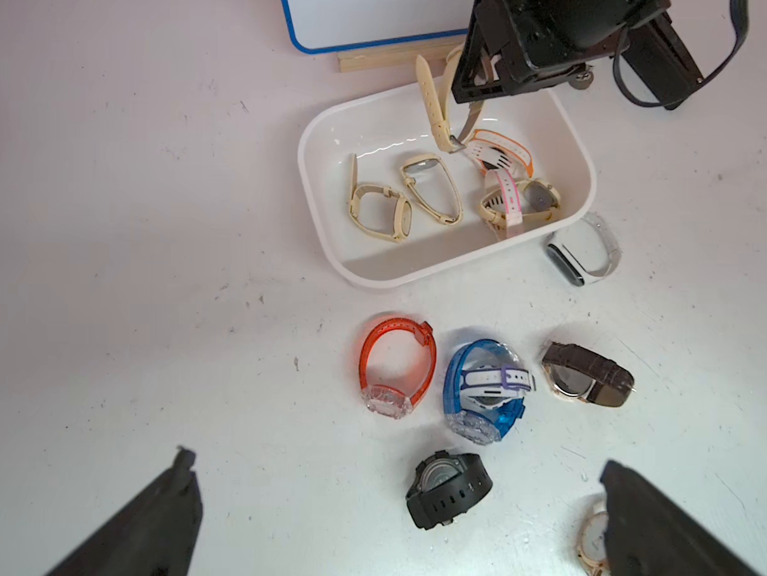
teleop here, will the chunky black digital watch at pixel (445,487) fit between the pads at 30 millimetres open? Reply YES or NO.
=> NO
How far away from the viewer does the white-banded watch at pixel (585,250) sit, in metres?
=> 0.412 metres
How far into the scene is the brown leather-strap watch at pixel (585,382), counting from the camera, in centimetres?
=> 35.2 centimetres
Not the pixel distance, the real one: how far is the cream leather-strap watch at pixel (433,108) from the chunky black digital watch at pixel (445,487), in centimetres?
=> 26.1 centimetres
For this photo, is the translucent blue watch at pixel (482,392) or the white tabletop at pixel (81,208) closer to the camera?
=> The translucent blue watch
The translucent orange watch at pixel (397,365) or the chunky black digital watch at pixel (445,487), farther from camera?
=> The translucent orange watch
